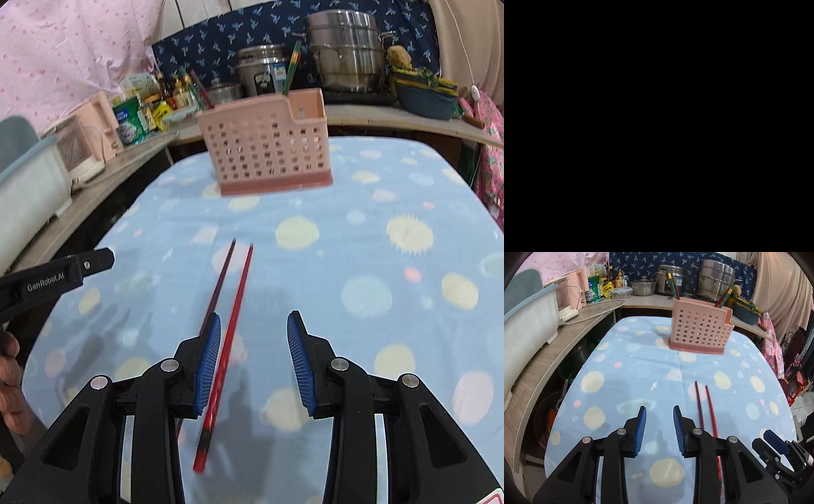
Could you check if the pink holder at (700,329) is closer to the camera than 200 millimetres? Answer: No
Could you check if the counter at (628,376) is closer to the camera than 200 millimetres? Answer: No
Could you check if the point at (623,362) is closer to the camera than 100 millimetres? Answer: No
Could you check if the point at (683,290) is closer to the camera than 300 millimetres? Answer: No
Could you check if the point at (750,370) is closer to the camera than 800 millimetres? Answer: Yes
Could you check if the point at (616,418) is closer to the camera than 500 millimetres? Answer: Yes
